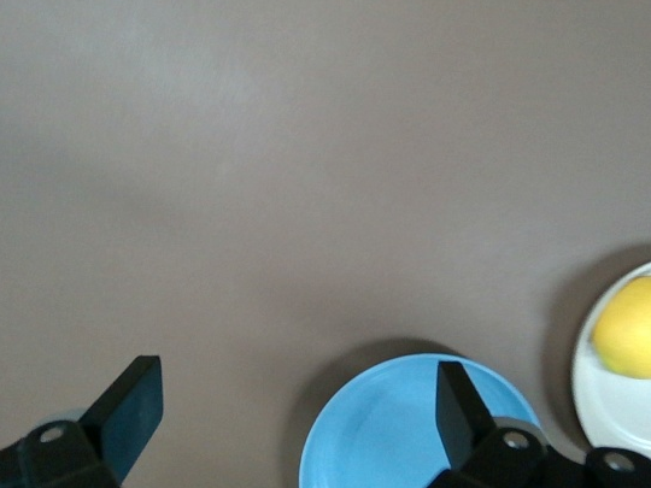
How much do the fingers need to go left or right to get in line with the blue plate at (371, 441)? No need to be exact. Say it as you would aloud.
forty-five millimetres right
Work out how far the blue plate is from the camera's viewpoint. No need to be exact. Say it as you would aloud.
three hundred seventy-nine millimetres
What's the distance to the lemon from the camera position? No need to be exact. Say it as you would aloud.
three hundred thirty-six millimetres
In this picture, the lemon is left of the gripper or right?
right
